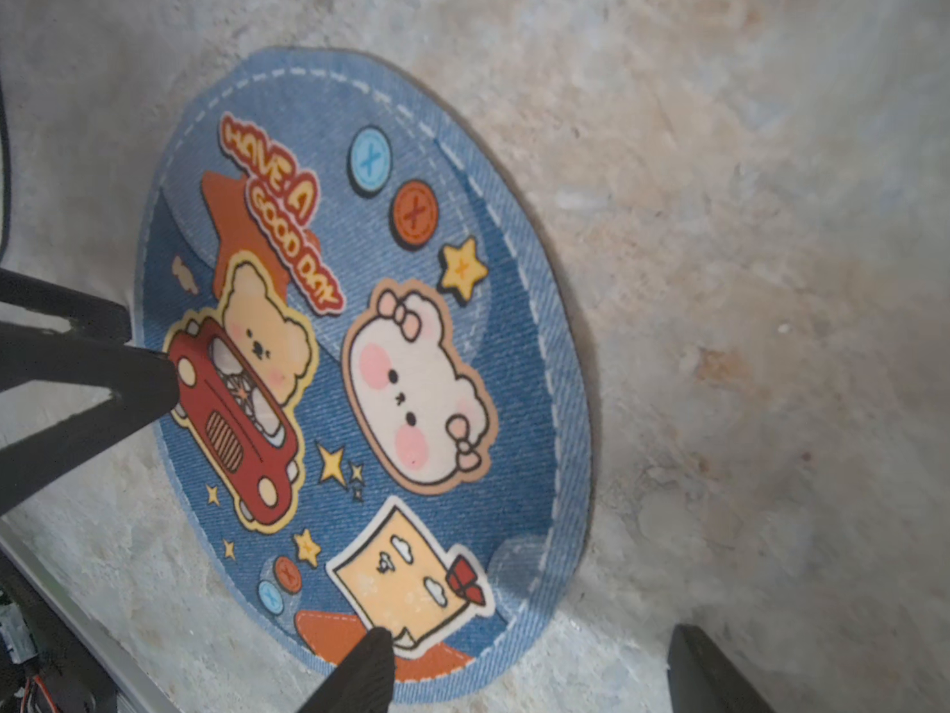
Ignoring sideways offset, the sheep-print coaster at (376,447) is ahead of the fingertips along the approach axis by 4.3 centimeters.
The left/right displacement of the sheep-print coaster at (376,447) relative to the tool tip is 4.7 centimeters to the left.
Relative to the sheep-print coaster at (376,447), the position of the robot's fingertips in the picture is lower.
